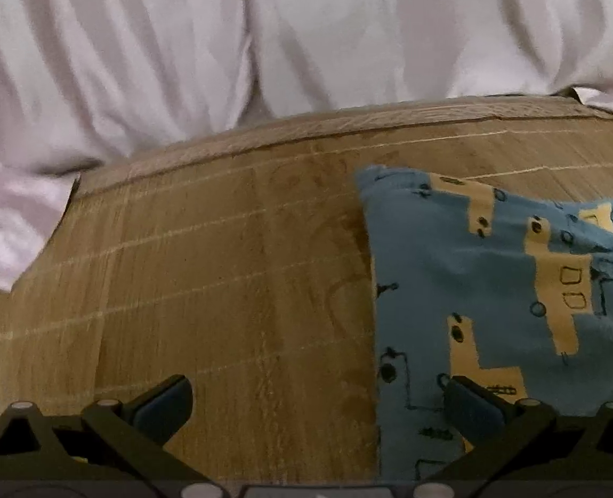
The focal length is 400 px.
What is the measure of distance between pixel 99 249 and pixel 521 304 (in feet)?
0.968

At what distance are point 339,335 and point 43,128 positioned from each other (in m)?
0.347

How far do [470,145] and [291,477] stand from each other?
1.028ft

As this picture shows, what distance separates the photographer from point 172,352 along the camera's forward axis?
0.688 feet

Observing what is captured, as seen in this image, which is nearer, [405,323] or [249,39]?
[405,323]

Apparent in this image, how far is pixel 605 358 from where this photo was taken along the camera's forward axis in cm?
14.8

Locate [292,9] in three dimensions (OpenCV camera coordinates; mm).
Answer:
(-15, -225, 319)

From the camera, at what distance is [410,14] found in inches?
13.31

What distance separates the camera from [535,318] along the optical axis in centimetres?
16.8

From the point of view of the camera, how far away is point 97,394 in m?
0.192

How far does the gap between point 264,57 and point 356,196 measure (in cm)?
17.9

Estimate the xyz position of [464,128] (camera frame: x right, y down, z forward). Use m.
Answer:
(0.154, -0.122, 0.355)

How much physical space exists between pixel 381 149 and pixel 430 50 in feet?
0.492

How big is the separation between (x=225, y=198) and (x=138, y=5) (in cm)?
22.1

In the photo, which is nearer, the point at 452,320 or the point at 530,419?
the point at 530,419

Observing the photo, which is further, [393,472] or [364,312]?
[364,312]

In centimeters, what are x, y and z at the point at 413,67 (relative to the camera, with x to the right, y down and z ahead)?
(11.3, -19.9, 38.4)

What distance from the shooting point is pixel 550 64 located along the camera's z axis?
0.378 meters

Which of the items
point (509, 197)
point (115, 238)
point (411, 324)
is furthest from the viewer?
point (115, 238)

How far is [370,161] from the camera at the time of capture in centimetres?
32.5

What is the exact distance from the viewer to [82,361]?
0.209 metres

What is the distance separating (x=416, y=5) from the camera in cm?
33.1

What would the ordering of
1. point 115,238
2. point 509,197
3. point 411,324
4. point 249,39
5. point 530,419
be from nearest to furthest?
point 530,419 < point 411,324 < point 509,197 < point 115,238 < point 249,39
